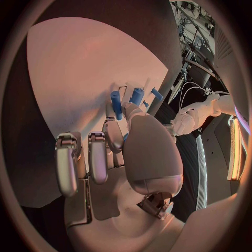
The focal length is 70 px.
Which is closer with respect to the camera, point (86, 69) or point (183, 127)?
point (86, 69)

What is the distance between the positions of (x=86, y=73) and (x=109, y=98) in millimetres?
61

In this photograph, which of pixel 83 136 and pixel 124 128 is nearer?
pixel 83 136

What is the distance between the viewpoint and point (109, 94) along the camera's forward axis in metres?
0.120

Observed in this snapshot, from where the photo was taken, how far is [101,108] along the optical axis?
0.127 m

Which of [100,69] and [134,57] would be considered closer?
[100,69]

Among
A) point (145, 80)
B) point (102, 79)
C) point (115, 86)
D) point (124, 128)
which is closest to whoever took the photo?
point (102, 79)

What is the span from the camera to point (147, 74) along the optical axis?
0.523 feet

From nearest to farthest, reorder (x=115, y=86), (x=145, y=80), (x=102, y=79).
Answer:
(x=102, y=79)
(x=115, y=86)
(x=145, y=80)

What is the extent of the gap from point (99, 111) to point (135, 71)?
0.309 ft

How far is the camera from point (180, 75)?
1.075 metres

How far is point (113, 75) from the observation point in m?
0.101

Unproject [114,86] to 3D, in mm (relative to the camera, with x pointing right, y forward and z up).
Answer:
(-16, 114, 54)

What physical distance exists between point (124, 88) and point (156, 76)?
152 mm

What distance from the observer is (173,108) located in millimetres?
1969

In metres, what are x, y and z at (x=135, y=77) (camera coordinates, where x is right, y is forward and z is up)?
(0.024, 0.138, 0.082)

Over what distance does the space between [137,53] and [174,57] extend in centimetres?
26.5

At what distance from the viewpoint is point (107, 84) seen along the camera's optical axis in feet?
0.341

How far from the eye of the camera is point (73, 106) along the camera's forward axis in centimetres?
8.3

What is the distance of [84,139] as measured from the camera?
0.468 feet

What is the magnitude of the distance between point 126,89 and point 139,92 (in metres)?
0.032

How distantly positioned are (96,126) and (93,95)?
6.4cm

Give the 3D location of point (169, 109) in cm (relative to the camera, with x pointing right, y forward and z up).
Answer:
(145.3, 197.2, 41.8)
